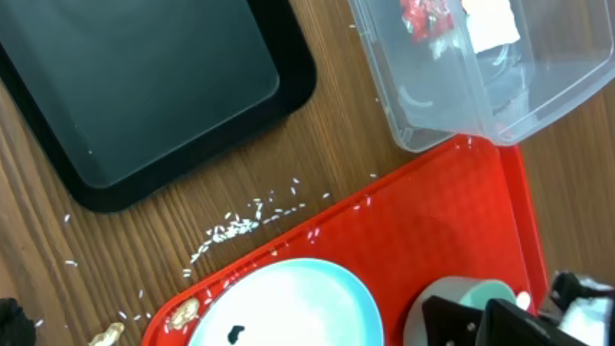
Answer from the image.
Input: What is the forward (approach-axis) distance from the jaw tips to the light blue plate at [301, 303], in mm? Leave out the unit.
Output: 223
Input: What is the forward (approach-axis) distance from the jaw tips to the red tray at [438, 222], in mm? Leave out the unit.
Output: 307
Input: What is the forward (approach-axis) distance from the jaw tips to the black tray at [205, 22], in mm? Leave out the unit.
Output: 279
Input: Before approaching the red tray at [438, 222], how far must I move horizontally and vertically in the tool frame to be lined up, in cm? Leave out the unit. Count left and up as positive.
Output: [-17.7, -18.2]
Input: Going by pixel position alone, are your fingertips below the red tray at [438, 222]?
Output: yes
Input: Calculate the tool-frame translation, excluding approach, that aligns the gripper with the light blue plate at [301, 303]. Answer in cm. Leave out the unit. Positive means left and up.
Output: [-3.9, -20.6]
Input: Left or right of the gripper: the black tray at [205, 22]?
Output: left
